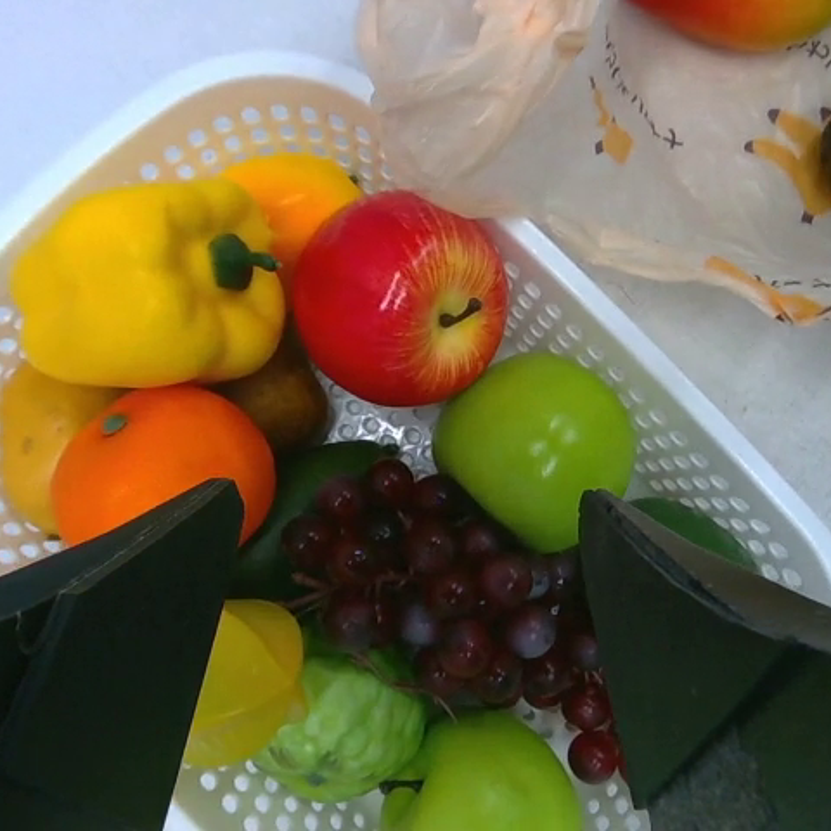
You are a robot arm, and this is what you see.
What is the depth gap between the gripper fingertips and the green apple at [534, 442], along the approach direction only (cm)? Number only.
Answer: 7.2
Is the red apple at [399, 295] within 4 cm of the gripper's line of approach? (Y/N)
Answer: Y
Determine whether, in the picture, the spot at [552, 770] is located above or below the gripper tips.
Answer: below
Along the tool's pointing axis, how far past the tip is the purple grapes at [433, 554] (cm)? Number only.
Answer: 4.0
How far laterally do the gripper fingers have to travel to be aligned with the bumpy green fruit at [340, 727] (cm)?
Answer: 2.7 to the left
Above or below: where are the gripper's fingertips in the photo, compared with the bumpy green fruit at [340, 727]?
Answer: above
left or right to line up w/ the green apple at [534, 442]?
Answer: right
